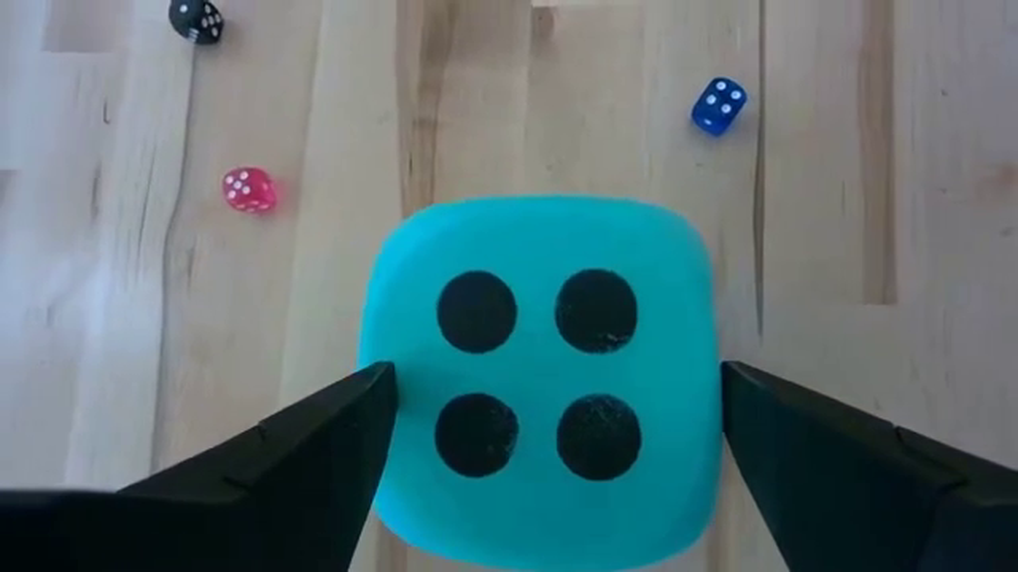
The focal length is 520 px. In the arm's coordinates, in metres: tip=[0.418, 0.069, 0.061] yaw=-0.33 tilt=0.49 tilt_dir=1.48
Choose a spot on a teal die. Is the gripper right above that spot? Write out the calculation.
Teal die: at (538, 396)
Going straight down, the gripper lands at: (560, 380)
Error right in the picture: about -0.004 m
Error up in the picture: about -0.004 m
Picture right, in the arm's axes = (cos(yaw), sin(yaw)) = (cos(-0.33), sin(-0.33)) = (0.946, -0.324)
Picture up, in the arm's axes = (-sin(yaw), cos(yaw)) = (0.324, 0.946)
Move = error right * picture right + error up * picture up = -0.004 * (0.946, -0.324) + (-0.004) * (0.324, 0.946) = (-0.005, -0.002) m
Target = tip + move = (0.418, 0.069) + (-0.005, -0.002) = (0.413, 0.067) m
Distance to move = sqrt((-0.005)^2 + (-0.002)^2) = 0.005 m
Lined up (within 0.02 m)? 0.005 < 0.02, so yes
